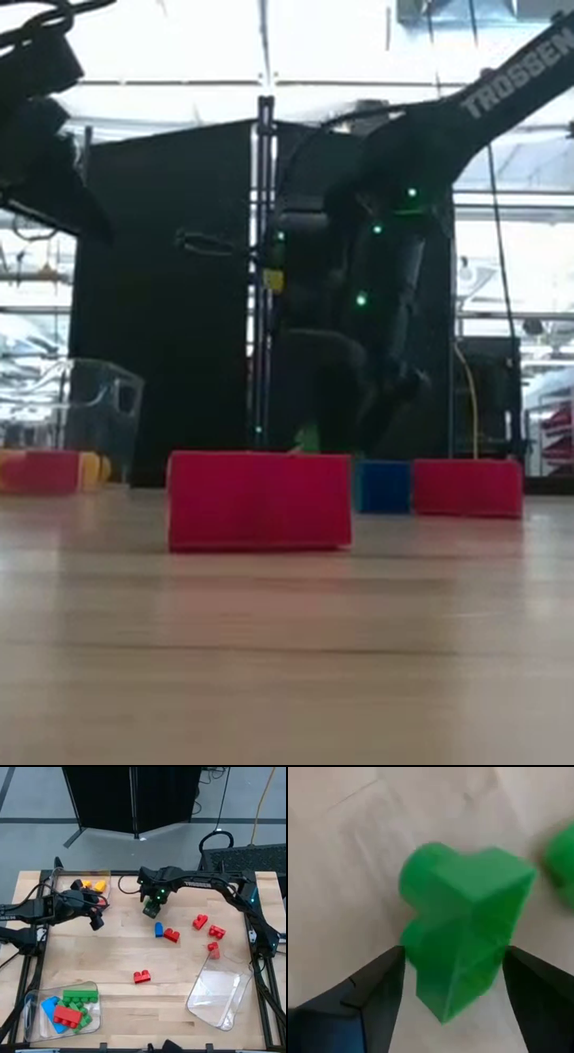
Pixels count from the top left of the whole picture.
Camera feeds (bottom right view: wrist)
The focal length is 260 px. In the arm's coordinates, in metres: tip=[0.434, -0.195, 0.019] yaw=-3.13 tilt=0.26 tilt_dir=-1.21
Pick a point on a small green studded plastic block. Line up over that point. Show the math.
Small green studded plastic block: pixel (458, 929)
Where the gripper would land: (456, 954)
Offset right in the picture ≈ 0.000 m
Offset up in the picture ≈ 0.016 m
Picture right, in the arm's axes = (cos(yaw), sin(yaw)) = (cos(-3.13), sin(-3.13)) = (-1.000, -0.012)
Picture up, in the arm's axes = (-sin(yaw), cos(yaw)) = (0.012, -1.000)
Move = offset right × picture right + offset up × picture up = 0.000 × (-1.000, -0.012) + 0.016 × (0.012, -1.000) = (0.000, -0.016) m
New position = tip + move = (0.434, -0.195) + (0.000, -0.016) = (0.434, -0.211) m
Distance to move = √(0.000² + (-0.016)²) = 0.016 m
Lined up before the move (within 0.02 m)? 0.016 < 0.02, so yes
